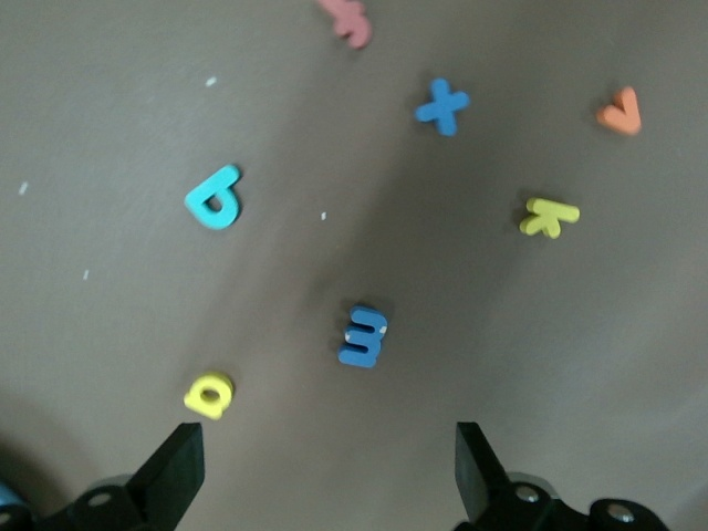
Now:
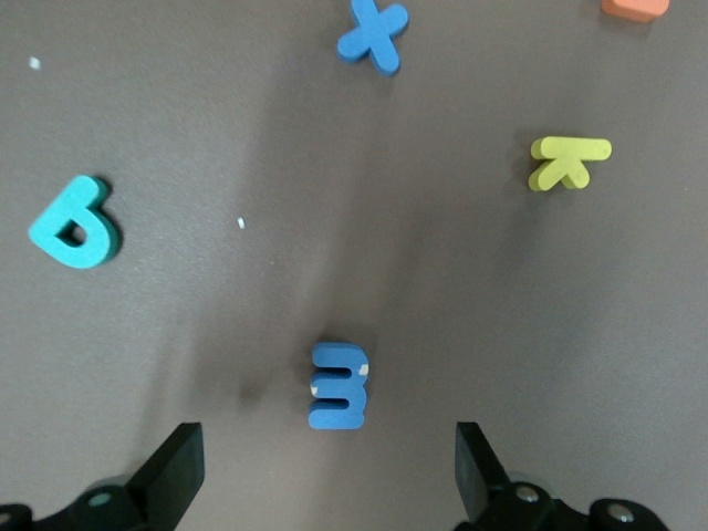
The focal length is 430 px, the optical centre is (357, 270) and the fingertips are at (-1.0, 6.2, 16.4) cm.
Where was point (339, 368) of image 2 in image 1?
[367, 325]
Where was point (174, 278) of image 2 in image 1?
[272, 243]
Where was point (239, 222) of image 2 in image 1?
[322, 215]
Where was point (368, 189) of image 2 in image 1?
[412, 210]
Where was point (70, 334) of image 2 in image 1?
[196, 270]
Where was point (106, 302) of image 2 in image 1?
[226, 252]
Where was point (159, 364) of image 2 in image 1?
[251, 299]
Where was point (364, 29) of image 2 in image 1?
[437, 104]
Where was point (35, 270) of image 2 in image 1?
[185, 225]
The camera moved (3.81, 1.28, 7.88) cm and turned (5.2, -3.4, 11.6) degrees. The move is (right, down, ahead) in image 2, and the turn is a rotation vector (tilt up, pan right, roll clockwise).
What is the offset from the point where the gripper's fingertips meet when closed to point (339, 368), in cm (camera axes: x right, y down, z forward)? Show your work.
Same point in image 1: (367, 325)
Lens distortion: small
Corrected for the turn = (367, 325) rotated by (-5.2, 3.4, -11.6) degrees = (408, 359)
Disparity in x = 408 - 339 = 69 px
Pixels from centre = 408 - 357 = 51 px
Depth = (focal length * move right - pixels from centre * move ahead) / disparity = (430 * 3.81 - 51 * 7.88) / 69 = (1638.3 - 401.88) / 69 = 1236.42 / 69 = 17.9 cm
Right of the camera = (x - centre x) * depth / focal length = (339 - 357) * 17.9 / 430 = -0.7 cm
Down from the camera = (y - centre y) * depth / focal length = (368 - 270) * 17.9 / 430 = 4.1 cm
Offset = (right, down, depth) - fingertips = (-0.7, 4.1, 17.9) - (-1.0, 6.2, 16.4) = (0.3, -2.1, 1.5) cm
Between the fingers? no
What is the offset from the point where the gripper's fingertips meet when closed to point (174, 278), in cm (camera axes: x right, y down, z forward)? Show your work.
Same point in image 1: (272, 243)
Lens distortion: small
Corrected for the turn = (272, 243) rotated by (-5.2, 3.4, -11.6) degrees = (298, 297)
Disparity in x = 298 - 174 = 124 px
Pixels from centre = 298 - 357 = -59 px
Depth = (focal length * move right - pixels from centre * move ahead) / disparity = (430 * 3.81 - (-59) * 7.88) / 124 = (1638.3 - (-464.92)) / 124 = 2103.22 / 124 = 17.0 cm
Right of the camera = (x - centre x) * depth / focal length = (174 - 357) * 17.0 / 430 = -7.2 cm
Down from the camera = (y - centre y) * depth / focal length = (278 - 270) * 17.0 / 430 = 0.3 cm
Offset = (right, down, depth) - fingertips = (-7.2, 0.3, 17.0) - (-1.0, 6.2, 16.4) = (-6.2, -5.9, 0.6) cm
Between the fingers? no
